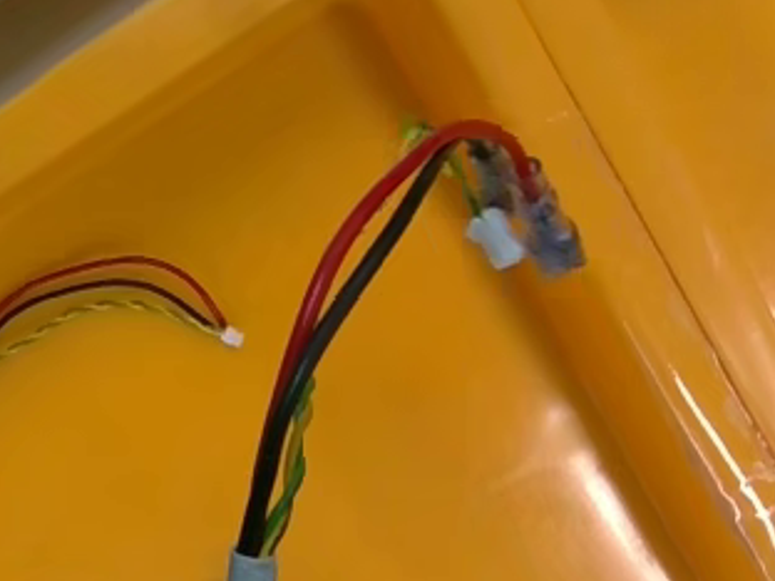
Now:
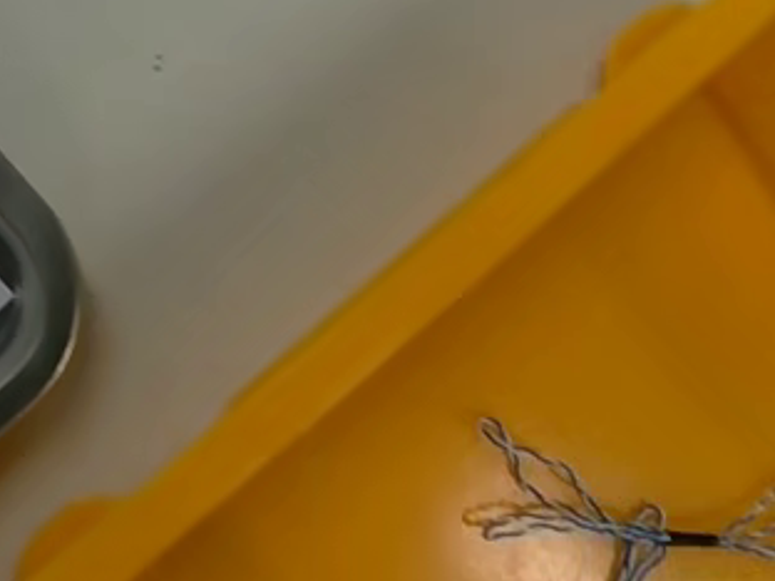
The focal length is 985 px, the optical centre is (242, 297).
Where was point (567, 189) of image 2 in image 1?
out of view
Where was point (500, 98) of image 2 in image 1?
out of view
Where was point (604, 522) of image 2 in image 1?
out of view
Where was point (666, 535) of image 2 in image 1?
out of view
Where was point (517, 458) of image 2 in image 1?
out of view
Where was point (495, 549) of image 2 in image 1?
out of view
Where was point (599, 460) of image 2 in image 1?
out of view
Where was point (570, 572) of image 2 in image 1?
out of view
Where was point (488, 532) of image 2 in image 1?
out of view
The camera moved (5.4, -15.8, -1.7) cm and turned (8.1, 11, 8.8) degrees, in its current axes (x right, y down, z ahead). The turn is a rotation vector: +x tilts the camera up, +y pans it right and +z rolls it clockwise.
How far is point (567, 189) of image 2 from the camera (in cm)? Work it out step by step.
In image 1: out of view, so can't triangulate
Estimated depth ≈ 25.9 cm
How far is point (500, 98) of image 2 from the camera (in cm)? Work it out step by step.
In image 1: out of view, so can't triangulate
Estimated depth ≈ 32.2 cm
